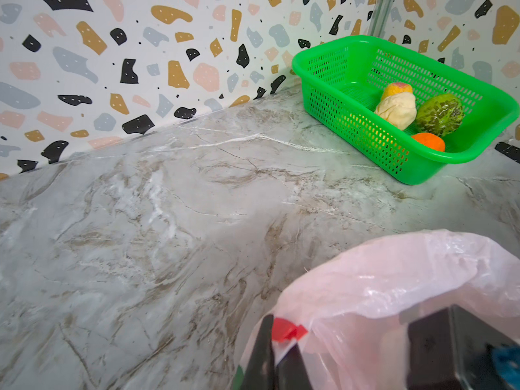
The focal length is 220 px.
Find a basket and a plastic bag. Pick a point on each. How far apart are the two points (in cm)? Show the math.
Basket: pixel (346, 69), depth ≈ 55.6 cm
Plastic bag: pixel (470, 278), depth ≈ 16.8 cm
Offset in the image plane ≈ 37.6 cm
Depth offset = 55.6 − 16.8 = 38.8 cm
Straight-line distance = √(offset in the image plane² + depth offset²) = √(37.6² + 38.8²) = 54.0 cm
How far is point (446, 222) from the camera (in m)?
0.354
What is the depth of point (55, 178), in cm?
38.3
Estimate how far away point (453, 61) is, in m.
0.519
